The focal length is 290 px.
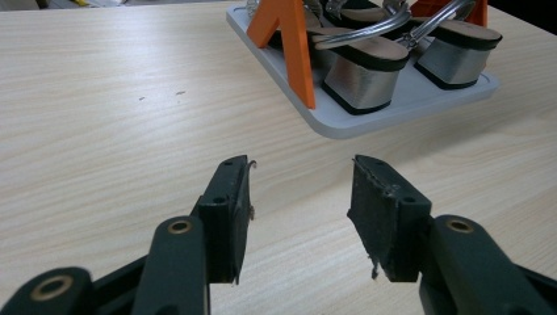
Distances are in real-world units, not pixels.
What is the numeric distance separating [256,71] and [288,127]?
0.090 metres

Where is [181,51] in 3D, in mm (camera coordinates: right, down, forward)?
(-102, -114, 306)

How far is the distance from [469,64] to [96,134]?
339mm

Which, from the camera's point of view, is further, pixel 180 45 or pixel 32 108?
pixel 180 45

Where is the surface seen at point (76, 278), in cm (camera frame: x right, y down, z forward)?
(-3.7, 2.3, 5.2)

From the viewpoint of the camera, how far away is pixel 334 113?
0.245m

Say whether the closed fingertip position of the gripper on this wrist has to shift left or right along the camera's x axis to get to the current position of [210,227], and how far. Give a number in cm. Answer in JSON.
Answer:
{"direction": "left", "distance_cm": 2.7}

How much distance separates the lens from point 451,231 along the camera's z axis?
6.4 centimetres

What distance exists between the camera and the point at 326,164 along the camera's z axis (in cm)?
21.6

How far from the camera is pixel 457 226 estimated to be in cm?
6.7

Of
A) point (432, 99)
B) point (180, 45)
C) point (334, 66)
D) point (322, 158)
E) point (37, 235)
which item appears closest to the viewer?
point (37, 235)

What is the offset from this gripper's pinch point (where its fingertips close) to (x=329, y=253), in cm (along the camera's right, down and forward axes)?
(2.0, 5.0, 5.3)

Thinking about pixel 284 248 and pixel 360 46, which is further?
pixel 360 46

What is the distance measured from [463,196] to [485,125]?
0.111 m

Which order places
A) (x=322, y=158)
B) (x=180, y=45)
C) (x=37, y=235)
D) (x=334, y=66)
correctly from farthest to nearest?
(x=180, y=45) > (x=334, y=66) > (x=322, y=158) > (x=37, y=235)

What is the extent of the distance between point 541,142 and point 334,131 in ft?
0.696

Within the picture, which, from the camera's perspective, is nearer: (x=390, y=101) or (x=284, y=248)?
(x=284, y=248)

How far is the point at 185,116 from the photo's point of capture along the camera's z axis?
238 mm

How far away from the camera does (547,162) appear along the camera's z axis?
0.833 ft

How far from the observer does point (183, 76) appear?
276mm

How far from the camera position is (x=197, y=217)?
0.234 feet

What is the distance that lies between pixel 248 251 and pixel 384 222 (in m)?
0.098

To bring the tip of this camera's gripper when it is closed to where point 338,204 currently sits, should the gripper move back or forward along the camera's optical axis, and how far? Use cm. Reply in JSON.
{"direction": "forward", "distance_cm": 7.9}

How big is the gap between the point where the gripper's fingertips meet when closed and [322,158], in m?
0.110

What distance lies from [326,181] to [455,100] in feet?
0.603

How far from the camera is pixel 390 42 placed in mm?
240

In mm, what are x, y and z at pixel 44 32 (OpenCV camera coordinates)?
(-250, -135, 303)
